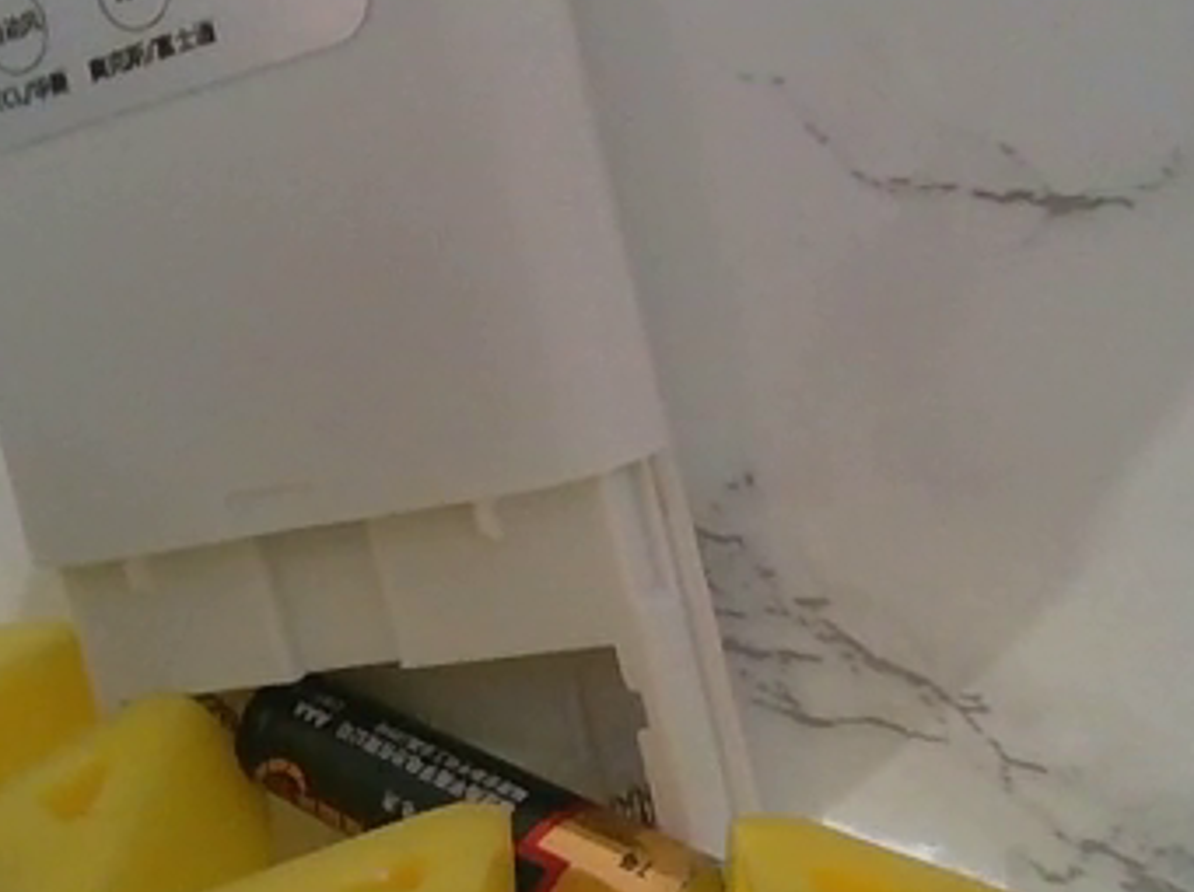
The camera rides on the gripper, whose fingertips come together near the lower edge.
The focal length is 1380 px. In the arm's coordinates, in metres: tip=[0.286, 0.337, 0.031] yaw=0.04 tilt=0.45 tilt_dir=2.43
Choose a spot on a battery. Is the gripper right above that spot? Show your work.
Battery: at (397, 760)
Spot straight below the gripper: (626, 871)
Offset right in the picture ≈ -0.020 m
Offset up in the picture ≈ 0.003 m
Picture right, in the arm's axes = (cos(yaw), sin(yaw)) = (cos(0.04), sin(0.04)) = (0.999, 0.040)
Picture up, in the arm's axes = (-sin(yaw), cos(yaw)) = (-0.040, 0.999)
Move = offset right × picture right + offset up × picture up = -0.020 × (0.999, 0.040) + 0.003 × (-0.040, 0.999) = (-0.020, 0.002) m
Goal = tip + move = (0.286, 0.337) + (-0.020, 0.002) = (0.266, 0.339) m
Length of the move = √((-0.020)² + 0.002²) = 0.02010 m
Lined up (within 0.02 m)? 0.02010 ≥ 0.02, so no
